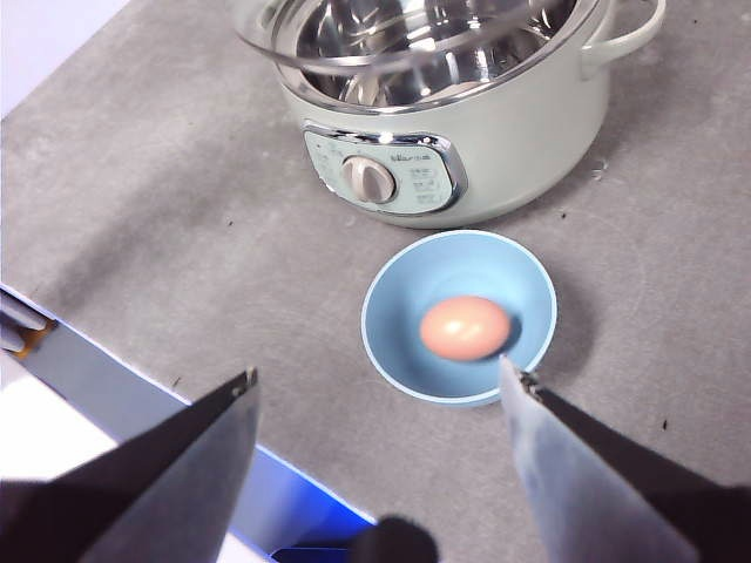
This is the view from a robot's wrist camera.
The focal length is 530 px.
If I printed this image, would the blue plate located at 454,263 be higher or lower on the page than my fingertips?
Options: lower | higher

higher

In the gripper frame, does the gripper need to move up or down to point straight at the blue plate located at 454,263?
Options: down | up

down

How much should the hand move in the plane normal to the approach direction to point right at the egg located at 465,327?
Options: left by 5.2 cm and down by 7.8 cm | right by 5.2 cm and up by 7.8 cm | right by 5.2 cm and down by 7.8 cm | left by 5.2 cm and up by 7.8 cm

right by 5.2 cm and down by 7.8 cm

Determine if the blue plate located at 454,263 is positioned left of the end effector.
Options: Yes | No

No

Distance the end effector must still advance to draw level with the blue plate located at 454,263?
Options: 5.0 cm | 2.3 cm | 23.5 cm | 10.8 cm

23.5 cm

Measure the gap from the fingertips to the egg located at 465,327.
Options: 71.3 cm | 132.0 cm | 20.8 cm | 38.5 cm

20.8 cm

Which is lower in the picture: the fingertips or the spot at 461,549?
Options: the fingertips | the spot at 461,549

the spot at 461,549

